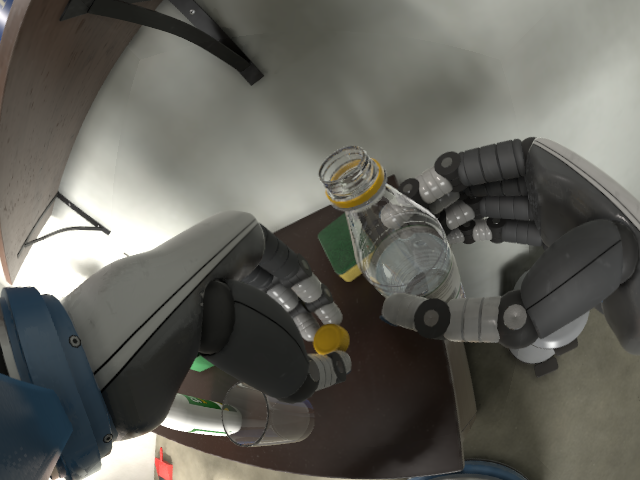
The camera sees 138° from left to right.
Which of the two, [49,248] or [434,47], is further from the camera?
[49,248]

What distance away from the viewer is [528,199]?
0.536 feet

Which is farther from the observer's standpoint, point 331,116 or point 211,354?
point 331,116

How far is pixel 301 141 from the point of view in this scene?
0.403 m

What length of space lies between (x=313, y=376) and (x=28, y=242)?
67.2 cm

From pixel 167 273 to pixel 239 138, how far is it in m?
0.363

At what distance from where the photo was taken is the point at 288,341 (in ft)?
0.365

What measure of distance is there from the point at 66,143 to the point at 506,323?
61.3 cm

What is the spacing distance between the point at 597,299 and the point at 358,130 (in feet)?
1.244

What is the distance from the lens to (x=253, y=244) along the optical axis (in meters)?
0.145

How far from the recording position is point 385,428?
0.238 meters

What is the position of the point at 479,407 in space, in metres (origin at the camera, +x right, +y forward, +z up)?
(0.592, 0.727, -0.622)

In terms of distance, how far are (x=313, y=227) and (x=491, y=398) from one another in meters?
0.916

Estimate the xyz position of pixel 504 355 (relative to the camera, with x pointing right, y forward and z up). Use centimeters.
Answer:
(70.3, 77.9, -44.0)

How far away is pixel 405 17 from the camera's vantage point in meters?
0.248

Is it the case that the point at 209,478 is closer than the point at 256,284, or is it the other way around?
the point at 256,284

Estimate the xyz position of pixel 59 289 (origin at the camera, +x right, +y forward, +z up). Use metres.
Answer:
(-1.280, 0.845, -0.243)

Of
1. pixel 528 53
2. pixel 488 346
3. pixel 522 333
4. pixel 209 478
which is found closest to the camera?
pixel 522 333

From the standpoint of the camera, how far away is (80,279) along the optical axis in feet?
2.470

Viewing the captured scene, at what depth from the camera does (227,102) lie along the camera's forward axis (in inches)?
13.48

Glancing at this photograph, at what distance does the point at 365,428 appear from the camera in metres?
0.249

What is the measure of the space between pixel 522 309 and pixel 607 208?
2.78 inches

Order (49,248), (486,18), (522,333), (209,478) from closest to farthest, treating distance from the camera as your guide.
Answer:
1. (522,333)
2. (486,18)
3. (49,248)
4. (209,478)
